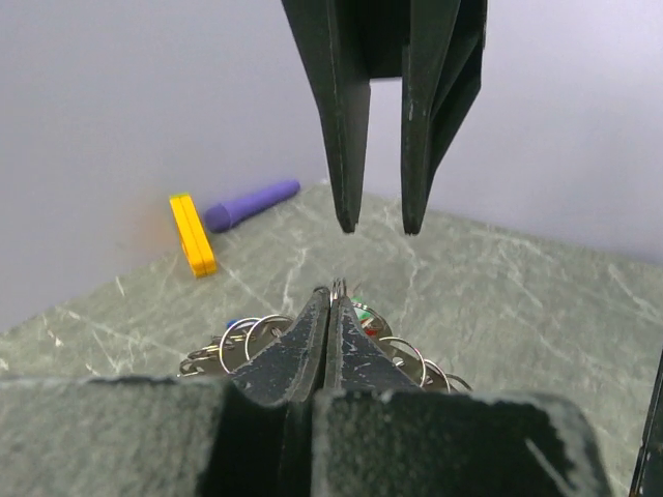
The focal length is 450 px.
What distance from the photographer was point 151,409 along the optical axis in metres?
0.033

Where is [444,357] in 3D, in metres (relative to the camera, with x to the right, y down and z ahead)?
(0.131, 0.126, 0.507)

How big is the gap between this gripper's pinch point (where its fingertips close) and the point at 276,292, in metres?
0.509

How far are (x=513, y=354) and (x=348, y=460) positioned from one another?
20.77 inches

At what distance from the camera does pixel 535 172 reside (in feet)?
2.384

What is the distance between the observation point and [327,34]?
144 millimetres

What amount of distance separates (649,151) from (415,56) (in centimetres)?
64.2

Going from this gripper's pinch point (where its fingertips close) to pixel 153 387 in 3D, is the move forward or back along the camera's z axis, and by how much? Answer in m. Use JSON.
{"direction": "back", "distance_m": 0.115}

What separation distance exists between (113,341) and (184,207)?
23.5 cm

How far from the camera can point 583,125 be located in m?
0.650

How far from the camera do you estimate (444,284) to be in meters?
0.637

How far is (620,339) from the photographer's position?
0.512m

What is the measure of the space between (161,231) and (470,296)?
509 millimetres

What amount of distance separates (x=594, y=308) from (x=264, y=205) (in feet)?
1.975

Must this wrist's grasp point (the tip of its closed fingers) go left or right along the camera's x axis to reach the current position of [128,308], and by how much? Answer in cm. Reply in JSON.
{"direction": "left", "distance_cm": 28.6}

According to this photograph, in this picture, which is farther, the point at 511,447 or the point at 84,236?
the point at 84,236

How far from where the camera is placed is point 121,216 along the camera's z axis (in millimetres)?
703

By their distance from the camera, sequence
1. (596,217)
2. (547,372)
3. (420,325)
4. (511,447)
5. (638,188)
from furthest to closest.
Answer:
(596,217)
(638,188)
(420,325)
(547,372)
(511,447)

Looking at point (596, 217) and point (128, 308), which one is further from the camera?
point (596, 217)

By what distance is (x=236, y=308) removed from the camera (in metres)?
0.623

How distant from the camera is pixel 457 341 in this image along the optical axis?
0.531 m

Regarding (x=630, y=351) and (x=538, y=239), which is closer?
(x=630, y=351)

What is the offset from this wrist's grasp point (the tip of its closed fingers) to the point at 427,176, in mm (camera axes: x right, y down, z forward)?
(32, -43, 4)

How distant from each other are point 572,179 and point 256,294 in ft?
1.718

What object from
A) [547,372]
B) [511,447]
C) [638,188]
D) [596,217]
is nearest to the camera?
[511,447]

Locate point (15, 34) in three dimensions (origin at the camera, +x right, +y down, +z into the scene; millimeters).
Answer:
(-376, -254, 546)

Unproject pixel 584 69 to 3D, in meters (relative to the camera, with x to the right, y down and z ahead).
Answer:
(0.362, -0.255, 0.618)
